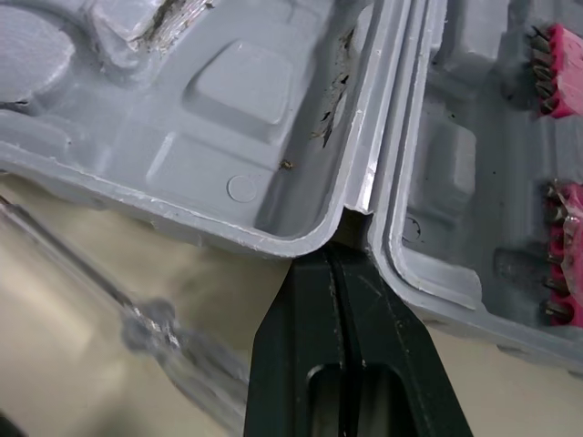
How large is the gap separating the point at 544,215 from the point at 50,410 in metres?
0.165

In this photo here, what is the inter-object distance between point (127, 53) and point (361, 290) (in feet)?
0.300

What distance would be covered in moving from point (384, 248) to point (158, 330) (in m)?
0.070

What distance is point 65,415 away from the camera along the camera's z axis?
9.4 cm

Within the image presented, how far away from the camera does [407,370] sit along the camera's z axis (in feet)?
0.184

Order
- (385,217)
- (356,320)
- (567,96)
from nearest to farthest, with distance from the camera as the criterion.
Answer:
(356,320) < (385,217) < (567,96)

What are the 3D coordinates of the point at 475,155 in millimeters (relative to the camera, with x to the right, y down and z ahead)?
(71, -26, 138)

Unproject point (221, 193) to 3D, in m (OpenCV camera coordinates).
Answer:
(-0.021, -0.008, 0.106)

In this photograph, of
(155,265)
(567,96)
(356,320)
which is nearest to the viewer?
(356,320)

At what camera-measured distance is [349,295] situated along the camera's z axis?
6.6cm

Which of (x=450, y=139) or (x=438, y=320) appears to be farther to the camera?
(x=450, y=139)

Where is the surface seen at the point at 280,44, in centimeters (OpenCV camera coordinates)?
(-0.5, -6.4, 12.8)

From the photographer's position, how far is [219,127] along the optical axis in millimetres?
111

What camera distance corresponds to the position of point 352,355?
0.059 meters

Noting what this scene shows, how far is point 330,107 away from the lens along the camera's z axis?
11.0 cm

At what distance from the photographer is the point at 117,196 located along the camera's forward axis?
0.236 feet

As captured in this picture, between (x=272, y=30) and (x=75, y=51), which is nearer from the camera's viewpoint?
(x=75, y=51)

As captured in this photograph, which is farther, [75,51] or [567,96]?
[567,96]

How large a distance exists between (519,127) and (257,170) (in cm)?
11.1

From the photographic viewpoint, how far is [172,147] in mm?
106

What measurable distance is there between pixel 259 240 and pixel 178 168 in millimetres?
46

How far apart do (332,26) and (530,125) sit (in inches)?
3.47

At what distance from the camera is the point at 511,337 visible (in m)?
0.085
